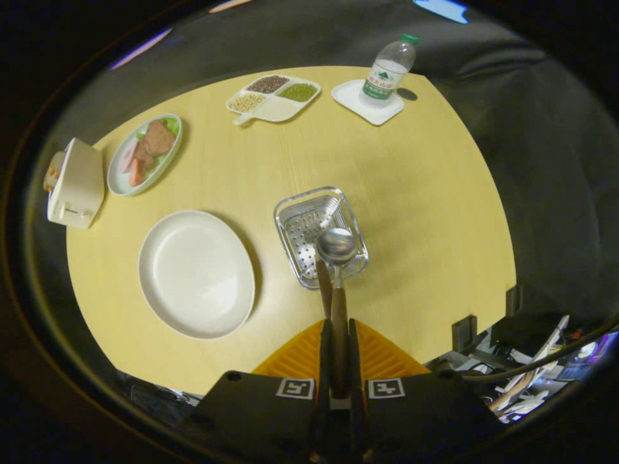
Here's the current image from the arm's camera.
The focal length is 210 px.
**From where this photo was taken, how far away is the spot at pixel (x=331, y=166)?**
0.321 m

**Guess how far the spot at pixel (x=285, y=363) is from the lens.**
0.086 m

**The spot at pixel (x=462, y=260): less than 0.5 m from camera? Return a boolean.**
True

